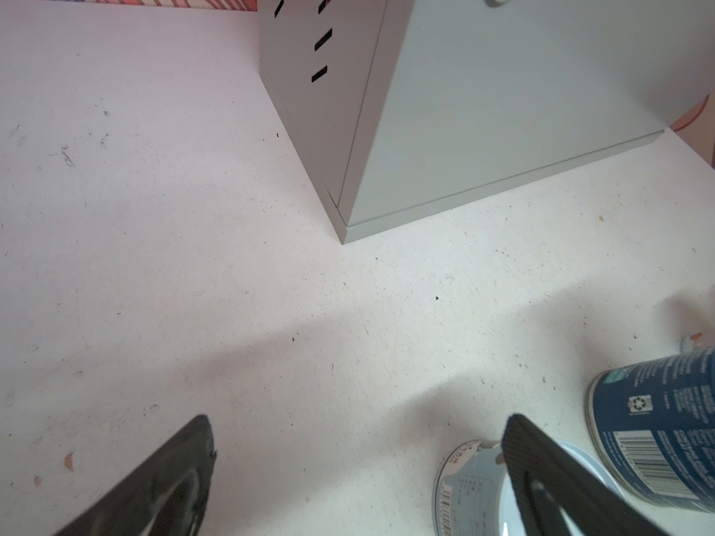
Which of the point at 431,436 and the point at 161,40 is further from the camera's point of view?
the point at 161,40

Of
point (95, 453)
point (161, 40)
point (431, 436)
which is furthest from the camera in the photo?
point (161, 40)

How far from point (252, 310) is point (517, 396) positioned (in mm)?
200

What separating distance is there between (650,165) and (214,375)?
0.589m

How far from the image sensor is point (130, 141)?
0.808ft

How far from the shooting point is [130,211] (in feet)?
0.720

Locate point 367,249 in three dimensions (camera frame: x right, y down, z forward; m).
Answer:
(0.009, -0.014, 0.250)

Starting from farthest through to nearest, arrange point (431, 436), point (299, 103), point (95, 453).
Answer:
point (299, 103) > point (431, 436) > point (95, 453)

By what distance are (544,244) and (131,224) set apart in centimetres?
36.0

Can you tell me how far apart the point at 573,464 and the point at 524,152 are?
26.4cm

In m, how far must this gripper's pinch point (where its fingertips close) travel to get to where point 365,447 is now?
0.105

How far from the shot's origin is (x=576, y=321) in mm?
266

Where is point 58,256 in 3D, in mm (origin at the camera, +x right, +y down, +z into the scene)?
(-194, -7, 195)

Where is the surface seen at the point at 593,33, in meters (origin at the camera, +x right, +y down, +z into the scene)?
(0.141, -0.131, 0.175)

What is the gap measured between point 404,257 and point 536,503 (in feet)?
0.615

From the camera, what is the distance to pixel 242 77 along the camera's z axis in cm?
31.2

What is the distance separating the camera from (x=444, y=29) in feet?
0.413

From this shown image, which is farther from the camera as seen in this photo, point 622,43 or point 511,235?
point 511,235

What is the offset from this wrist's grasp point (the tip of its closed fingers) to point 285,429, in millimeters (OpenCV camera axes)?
(-43, 40, 86)

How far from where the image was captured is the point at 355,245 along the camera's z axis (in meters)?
0.249

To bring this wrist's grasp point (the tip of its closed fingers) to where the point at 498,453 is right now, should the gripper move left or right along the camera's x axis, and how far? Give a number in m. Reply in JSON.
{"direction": "right", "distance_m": 0.073}

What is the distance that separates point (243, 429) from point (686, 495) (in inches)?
10.27

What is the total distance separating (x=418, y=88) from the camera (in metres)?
0.147

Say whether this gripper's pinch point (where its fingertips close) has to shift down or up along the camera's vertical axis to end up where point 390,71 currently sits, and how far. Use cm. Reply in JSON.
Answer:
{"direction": "up", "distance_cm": 13.2}

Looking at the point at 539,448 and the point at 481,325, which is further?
the point at 481,325

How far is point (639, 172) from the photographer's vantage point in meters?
0.405

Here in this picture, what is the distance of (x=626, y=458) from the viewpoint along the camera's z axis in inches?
7.83
